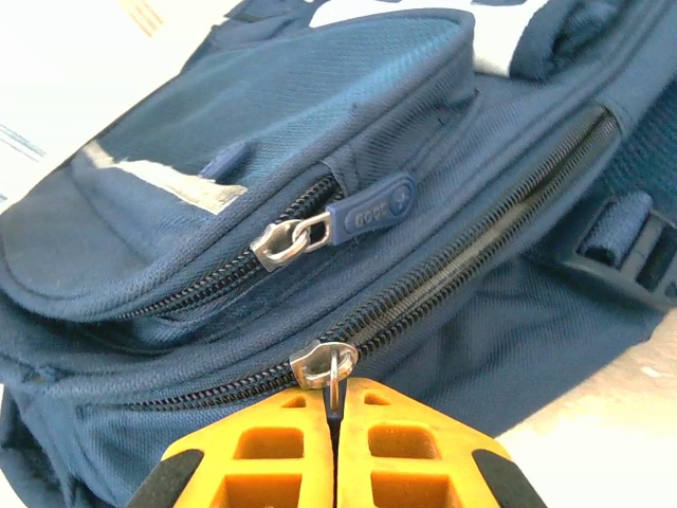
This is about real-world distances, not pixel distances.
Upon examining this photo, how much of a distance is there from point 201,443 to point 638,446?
7.55 inches

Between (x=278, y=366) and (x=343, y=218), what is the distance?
35mm

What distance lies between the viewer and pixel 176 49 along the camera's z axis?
0.475m

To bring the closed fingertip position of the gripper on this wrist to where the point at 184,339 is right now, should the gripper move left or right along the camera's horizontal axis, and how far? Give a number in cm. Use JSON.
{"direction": "left", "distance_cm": 3.6}

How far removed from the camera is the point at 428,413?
0.075 meters

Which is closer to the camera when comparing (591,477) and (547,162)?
(547,162)

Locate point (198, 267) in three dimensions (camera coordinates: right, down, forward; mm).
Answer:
(-29, 3, 88)

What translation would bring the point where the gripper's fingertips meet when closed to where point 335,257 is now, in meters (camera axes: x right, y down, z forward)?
(-0.001, -0.032, 0.002)

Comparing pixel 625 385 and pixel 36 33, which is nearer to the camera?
pixel 625 385

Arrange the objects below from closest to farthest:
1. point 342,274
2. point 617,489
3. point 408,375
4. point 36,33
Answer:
point 342,274, point 408,375, point 617,489, point 36,33

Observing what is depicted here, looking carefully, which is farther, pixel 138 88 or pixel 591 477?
pixel 138 88

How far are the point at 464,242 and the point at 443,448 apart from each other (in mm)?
50

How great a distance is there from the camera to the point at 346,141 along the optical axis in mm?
96

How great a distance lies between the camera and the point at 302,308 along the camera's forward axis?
0.092 metres

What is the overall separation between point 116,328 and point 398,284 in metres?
0.067

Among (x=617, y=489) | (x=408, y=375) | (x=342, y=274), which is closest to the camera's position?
(x=342, y=274)

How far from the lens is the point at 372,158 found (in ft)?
0.325

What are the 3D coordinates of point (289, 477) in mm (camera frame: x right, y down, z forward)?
(-7, 32, 59)

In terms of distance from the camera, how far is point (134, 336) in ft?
0.323

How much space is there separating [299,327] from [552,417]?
0.520 feet

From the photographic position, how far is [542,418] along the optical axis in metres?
0.192

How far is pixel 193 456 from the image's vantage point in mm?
62

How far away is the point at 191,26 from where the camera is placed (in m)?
0.481

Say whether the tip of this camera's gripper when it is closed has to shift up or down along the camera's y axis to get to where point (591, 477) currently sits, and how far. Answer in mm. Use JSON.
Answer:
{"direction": "down", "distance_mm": 63}

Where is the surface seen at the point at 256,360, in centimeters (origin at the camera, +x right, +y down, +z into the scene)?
(-1.8, 2.4, 9.2)

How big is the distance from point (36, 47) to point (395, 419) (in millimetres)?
593

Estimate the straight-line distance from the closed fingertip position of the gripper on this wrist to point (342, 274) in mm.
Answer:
29
